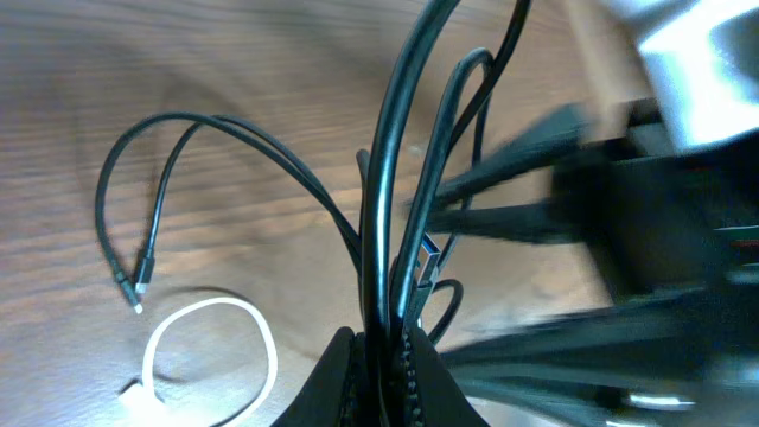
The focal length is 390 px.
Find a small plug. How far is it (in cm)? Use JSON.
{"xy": [146, 261], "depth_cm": 27.1}
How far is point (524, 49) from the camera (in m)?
0.65
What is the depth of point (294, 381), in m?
0.32
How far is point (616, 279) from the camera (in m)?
0.14
